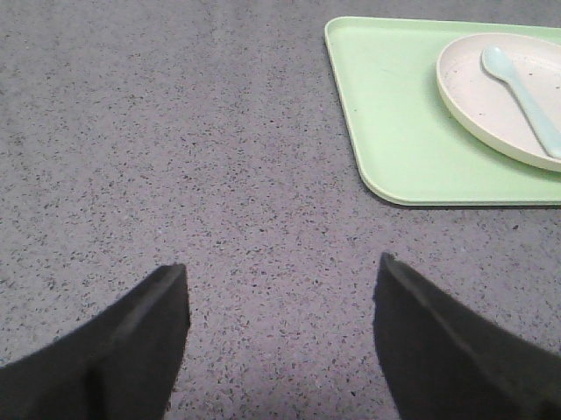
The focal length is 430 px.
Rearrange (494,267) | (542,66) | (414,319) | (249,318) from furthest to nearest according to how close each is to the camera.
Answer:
(542,66), (494,267), (249,318), (414,319)

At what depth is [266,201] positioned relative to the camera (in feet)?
1.056

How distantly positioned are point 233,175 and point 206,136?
4.9 cm

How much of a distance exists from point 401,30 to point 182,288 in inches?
18.62

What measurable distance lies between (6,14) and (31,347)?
0.369 meters

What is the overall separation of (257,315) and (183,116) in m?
0.192

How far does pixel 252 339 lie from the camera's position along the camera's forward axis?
25.5cm

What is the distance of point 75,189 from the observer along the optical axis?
0.312 m

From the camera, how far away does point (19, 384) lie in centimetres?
6.3

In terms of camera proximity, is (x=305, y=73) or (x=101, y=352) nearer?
(x=101, y=352)

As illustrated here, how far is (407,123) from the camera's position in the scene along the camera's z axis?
397 millimetres

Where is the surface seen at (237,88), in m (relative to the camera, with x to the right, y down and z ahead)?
(-0.042, -0.096, 0.407)

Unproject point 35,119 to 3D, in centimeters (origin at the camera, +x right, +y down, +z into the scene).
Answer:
(-20.0, -5.8, 35.3)

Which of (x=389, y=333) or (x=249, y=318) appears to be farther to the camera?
(x=249, y=318)

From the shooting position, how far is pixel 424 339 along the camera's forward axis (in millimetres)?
88

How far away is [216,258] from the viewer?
0.940ft

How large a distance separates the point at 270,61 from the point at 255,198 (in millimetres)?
181

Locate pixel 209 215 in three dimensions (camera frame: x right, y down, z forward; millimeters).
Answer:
(-51, 18, 308)

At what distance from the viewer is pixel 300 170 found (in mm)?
347

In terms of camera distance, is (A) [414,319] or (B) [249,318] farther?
(B) [249,318]

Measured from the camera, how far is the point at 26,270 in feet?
0.880

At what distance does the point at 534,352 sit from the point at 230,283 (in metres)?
0.220

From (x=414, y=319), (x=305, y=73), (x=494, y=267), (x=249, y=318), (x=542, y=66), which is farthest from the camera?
(x=542, y=66)
